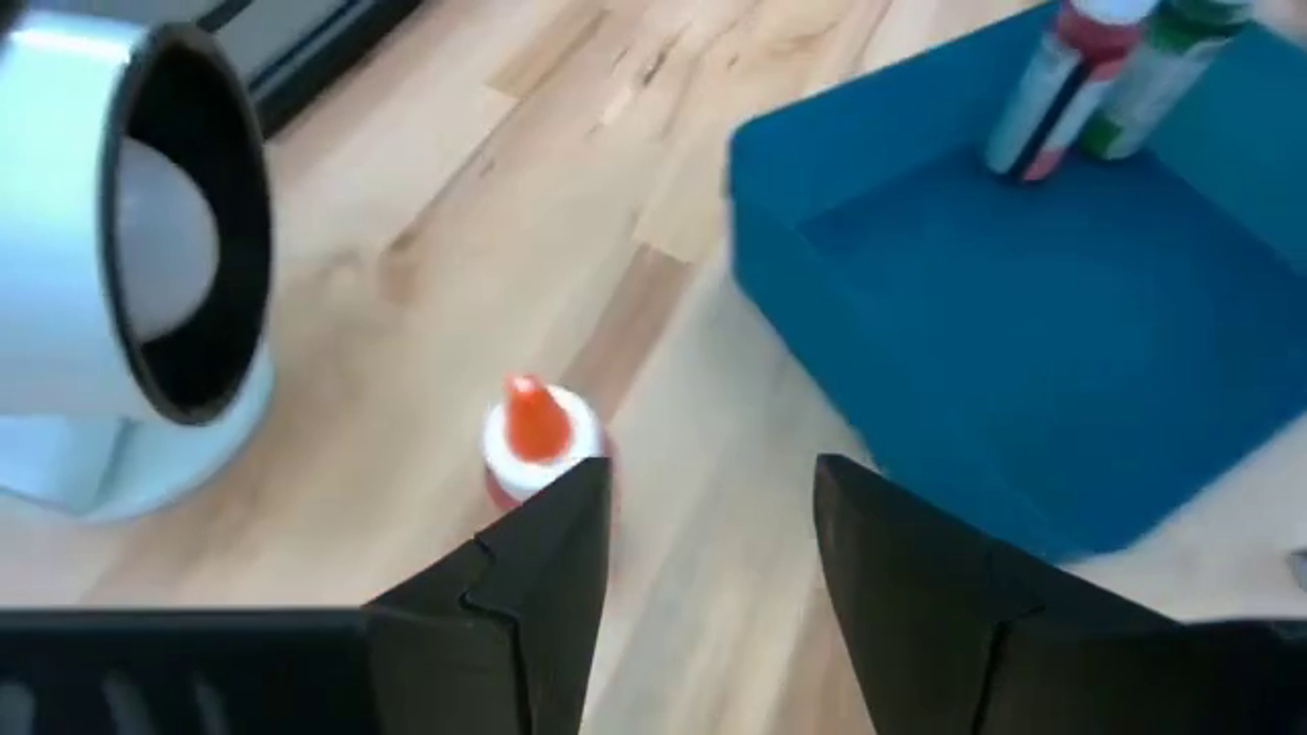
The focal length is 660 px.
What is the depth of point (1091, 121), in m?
0.327
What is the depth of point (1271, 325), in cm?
29.1
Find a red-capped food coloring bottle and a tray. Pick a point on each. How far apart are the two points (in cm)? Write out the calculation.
Red-capped food coloring bottle: at (1091, 39), depth ≈ 26.4 cm
Tray: at (1046, 333), depth ≈ 28.8 cm
Offset in the image plane ≈ 11.7 cm
Depth offset = 28.8 - 26.4 = 2.4 cm
Total distance = sqrt(offset in the image plane^2 + depth offset^2) = sqrt(11.7^2 + 2.4^2) = 11.9 cm
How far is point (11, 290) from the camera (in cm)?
13.5
